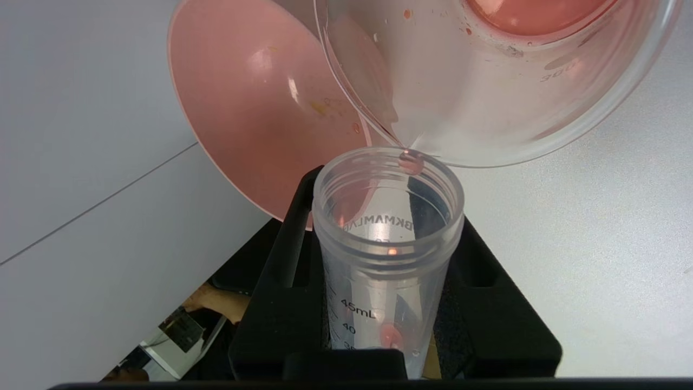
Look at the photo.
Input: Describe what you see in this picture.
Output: A black gripper holds an open clear plastic tube with measurement markings, near a pink bowl and a clear container on a pale surface.
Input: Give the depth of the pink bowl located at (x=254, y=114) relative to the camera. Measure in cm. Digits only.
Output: 26.3
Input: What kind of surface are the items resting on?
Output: A plain, whitish-grey tabletop
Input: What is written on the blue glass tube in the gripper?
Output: The tube is clear, not blue; its markings include "45mL".
